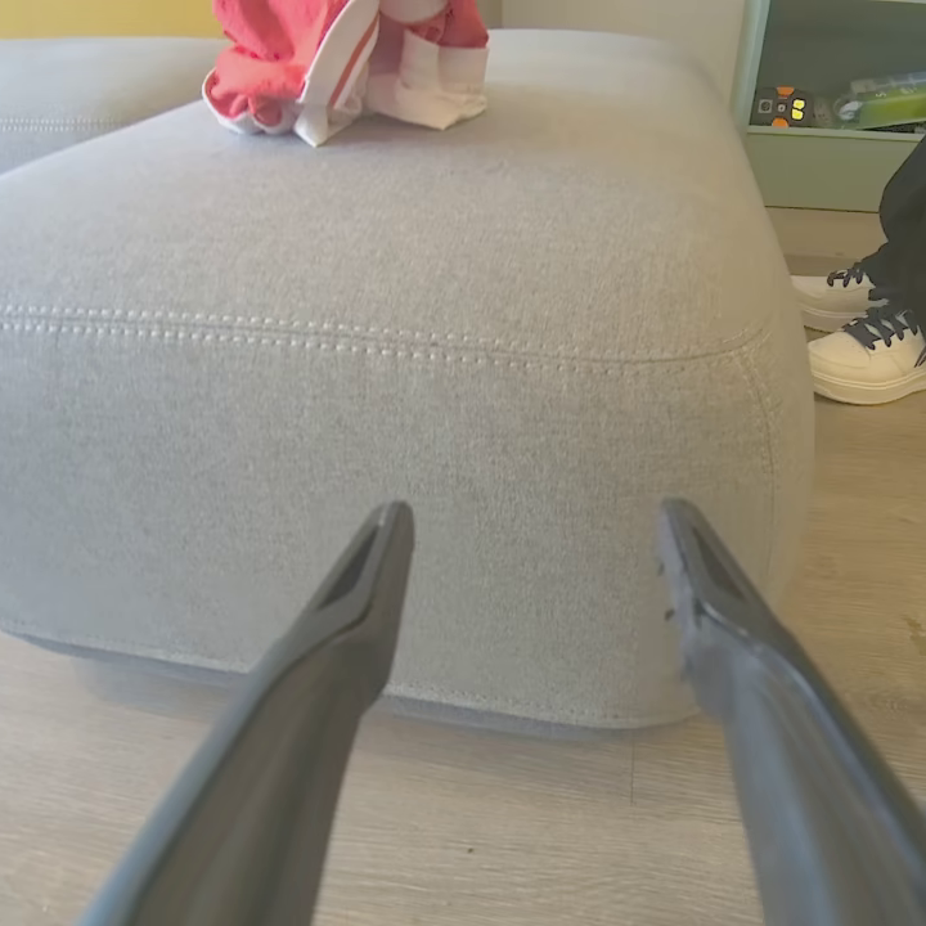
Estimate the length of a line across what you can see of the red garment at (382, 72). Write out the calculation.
Actual size ≈ 15.9 cm
Endpoints: (211, 72), (482, 72)
Size in pixels = 482 - 211 = 271 px
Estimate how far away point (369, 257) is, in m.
0.274
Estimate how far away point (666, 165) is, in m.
0.371
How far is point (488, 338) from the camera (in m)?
0.253
